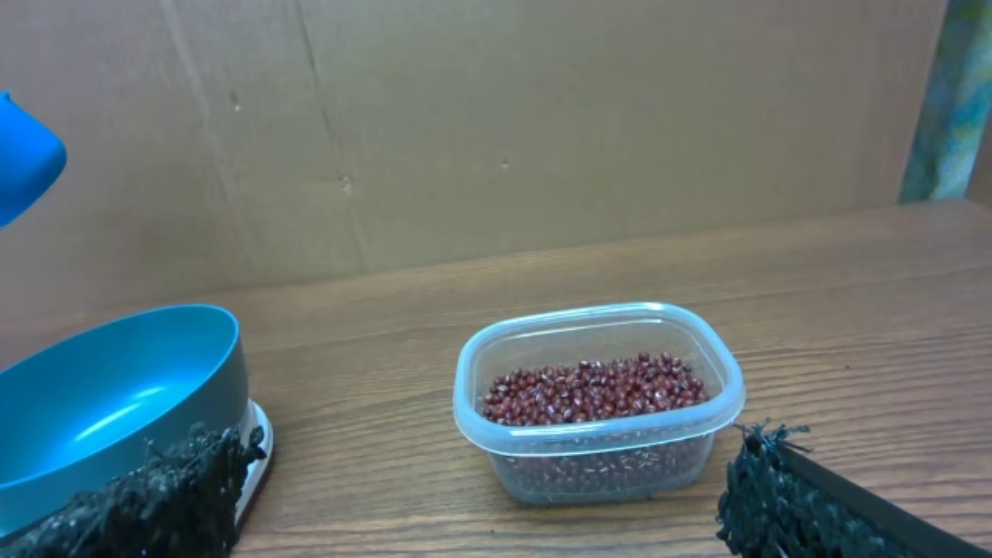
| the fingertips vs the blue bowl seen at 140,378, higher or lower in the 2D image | lower |
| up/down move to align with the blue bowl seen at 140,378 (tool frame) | down by 0.15 metres |
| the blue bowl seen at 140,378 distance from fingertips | 0.38 metres |
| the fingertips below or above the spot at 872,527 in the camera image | above |
